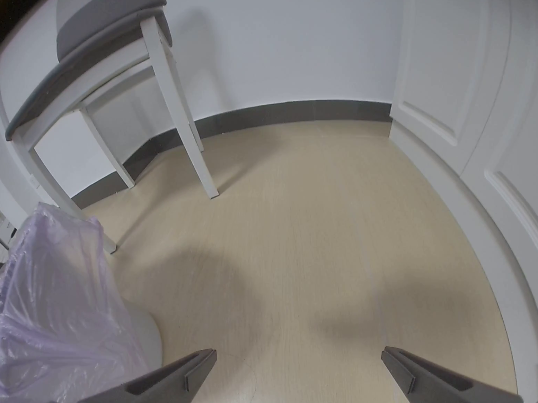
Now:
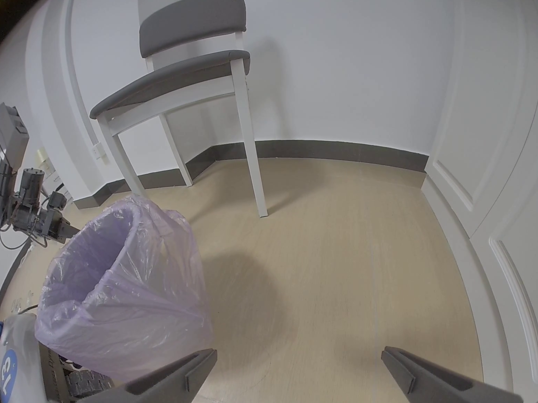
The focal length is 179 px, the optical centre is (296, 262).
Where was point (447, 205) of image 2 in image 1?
[423, 147]
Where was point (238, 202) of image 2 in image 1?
[184, 189]
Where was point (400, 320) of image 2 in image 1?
[405, 284]
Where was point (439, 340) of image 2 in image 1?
[452, 298]
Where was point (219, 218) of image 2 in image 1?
[164, 213]
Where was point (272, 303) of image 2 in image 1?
[241, 300]
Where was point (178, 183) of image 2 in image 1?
[119, 188]
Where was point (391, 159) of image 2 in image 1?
[350, 113]
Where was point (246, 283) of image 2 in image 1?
[205, 281]
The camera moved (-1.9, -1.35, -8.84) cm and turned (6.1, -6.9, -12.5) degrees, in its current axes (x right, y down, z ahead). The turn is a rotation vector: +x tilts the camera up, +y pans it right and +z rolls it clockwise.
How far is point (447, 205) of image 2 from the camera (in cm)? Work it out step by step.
Same point in image 1: (423, 147)
Lens distortion: too large to triangulate
Depth by eye ≈ 45.0 cm
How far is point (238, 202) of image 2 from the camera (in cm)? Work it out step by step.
Same point in image 1: (184, 189)
Lens distortion: too large to triangulate
Depth by eye ≈ 60.6 cm
